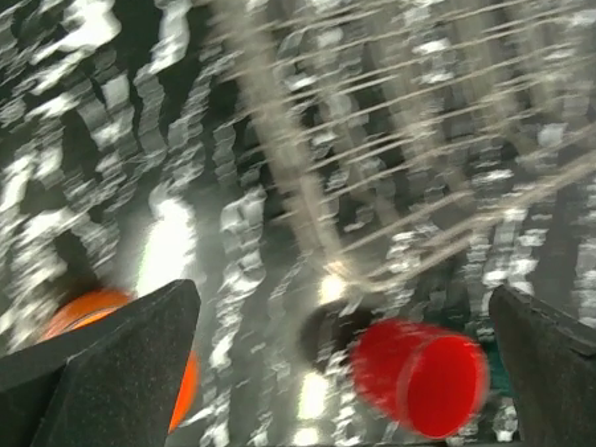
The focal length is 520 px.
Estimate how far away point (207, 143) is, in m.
0.391
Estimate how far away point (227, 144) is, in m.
0.399
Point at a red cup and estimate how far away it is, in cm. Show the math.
Pixel: (445, 389)
Endpoints: (360, 337), (478, 408)
Apparent span = √((478 − 360)² + (408 − 337)²) = 138 px
True span ≈ 11.7 cm
Distance from the camera = focal length × true span ÷ apparent span = 520 × 11.7 ÷ 138 = 44.1 cm
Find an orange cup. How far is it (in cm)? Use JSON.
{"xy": [94, 306], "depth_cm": 33.3}
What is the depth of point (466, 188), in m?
0.529
